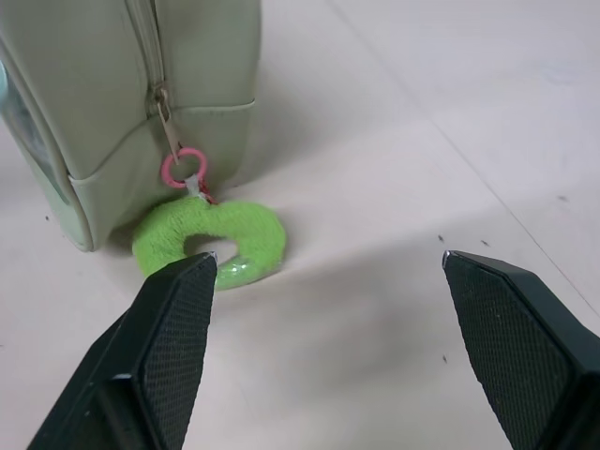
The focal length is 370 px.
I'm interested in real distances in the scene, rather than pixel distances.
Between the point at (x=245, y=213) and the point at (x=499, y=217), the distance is 165 mm.
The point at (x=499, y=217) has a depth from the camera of 241 mm.
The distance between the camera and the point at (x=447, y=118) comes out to 276 mm.
